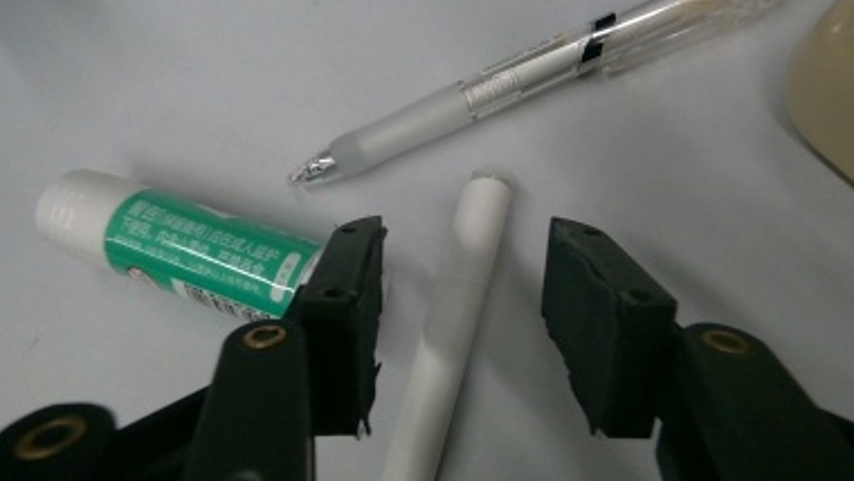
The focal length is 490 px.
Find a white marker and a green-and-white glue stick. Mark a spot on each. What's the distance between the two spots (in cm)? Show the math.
White marker: at (450, 320), depth ≈ 12.3 cm
Green-and-white glue stick: at (180, 246), depth ≈ 11.9 cm
Offset across the image ≈ 6.9 cm
Depth offset = 12.3 − 11.9 = 0.4 cm
Straight-line distance = √(offset across the image² + depth offset²) = √(6.9² + 0.4²) = 6.9 cm
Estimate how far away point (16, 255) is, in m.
0.163
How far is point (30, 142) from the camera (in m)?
0.171
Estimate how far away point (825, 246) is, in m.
0.109
